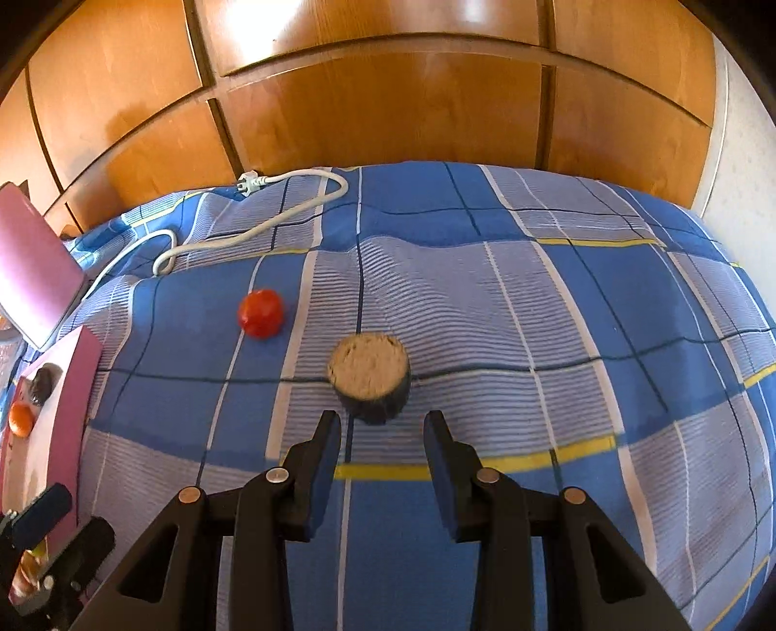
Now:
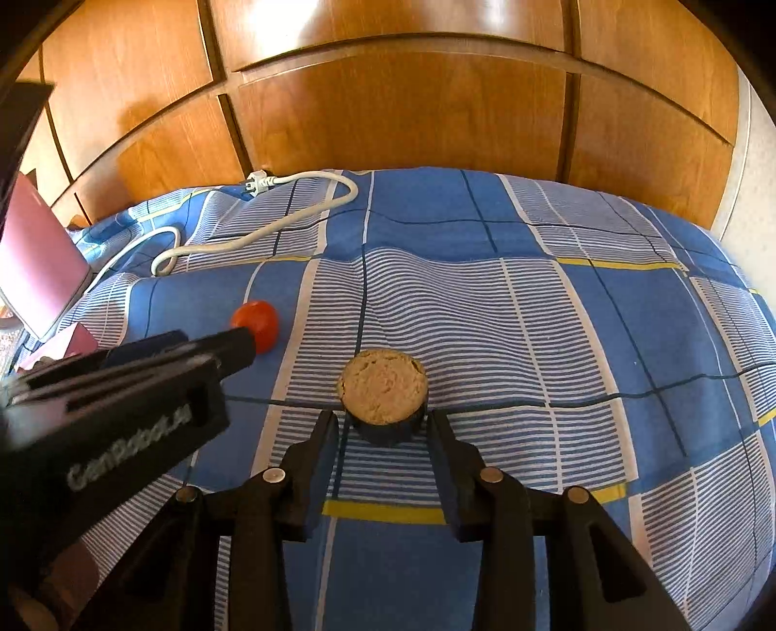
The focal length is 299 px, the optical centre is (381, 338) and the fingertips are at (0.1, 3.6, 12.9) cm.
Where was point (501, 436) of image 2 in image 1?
[492, 397]
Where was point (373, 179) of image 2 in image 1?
[361, 175]
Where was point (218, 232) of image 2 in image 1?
[215, 231]
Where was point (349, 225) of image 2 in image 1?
[342, 218]
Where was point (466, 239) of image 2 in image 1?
[452, 225]
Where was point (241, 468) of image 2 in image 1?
[256, 445]
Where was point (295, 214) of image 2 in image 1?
[290, 211]
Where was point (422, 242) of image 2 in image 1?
[411, 230]
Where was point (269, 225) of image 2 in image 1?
[266, 222]
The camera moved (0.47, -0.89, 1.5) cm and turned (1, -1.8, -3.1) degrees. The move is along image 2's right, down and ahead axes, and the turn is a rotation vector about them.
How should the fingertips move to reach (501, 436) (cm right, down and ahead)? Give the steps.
Match in image 1: (492, 397)
Lens distortion: too large to triangulate
Depth ≈ 11.5 cm
Right of the camera ≈ 5.1 cm
Down from the camera ≈ 4.1 cm
Offset = (right, down, depth) - fingertips = (5.1, 4.1, 11.5) - (0.1, 3.6, 12.9) = (5.0, 0.5, -1.4) cm
Between the fingers? maybe
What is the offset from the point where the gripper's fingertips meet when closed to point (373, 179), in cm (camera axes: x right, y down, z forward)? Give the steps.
Match in image 1: (361, 175)
Lens distortion: too large to triangulate
Depth ≈ 26.6 cm
Right of the camera ≈ -0.8 cm
Down from the camera ≈ -15.7 cm
Offset = (right, down, depth) - fingertips = (-0.8, -15.7, 26.6) - (0.1, 3.6, 12.9) = (-0.9, -19.3, 13.7) cm
Between the fingers? no
